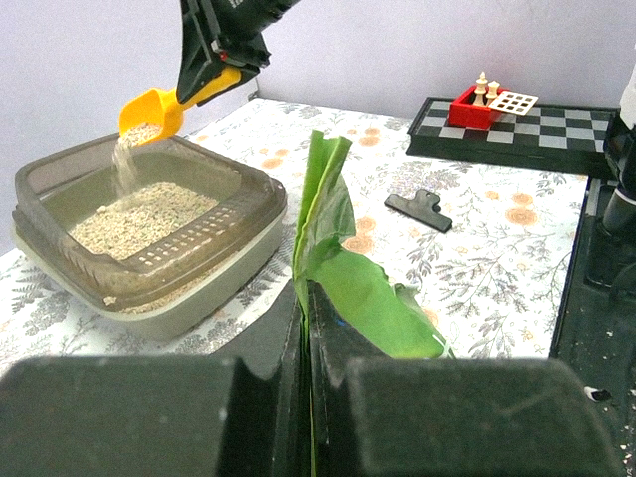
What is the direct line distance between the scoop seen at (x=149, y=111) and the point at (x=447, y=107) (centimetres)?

49.9 centimetres

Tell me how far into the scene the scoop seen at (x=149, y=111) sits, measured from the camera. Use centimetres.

48.7 centimetres

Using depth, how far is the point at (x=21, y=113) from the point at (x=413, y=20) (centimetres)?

66.9 centimetres

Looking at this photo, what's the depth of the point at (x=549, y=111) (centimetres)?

64.1 centimetres

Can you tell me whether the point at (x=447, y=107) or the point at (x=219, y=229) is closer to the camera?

the point at (x=219, y=229)

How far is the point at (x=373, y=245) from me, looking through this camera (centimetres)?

49.9 centimetres

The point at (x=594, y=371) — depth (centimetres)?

34.5 centimetres

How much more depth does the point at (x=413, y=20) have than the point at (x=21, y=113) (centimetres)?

11.0 centimetres

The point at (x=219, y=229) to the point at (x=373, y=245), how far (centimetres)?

19.5 centimetres

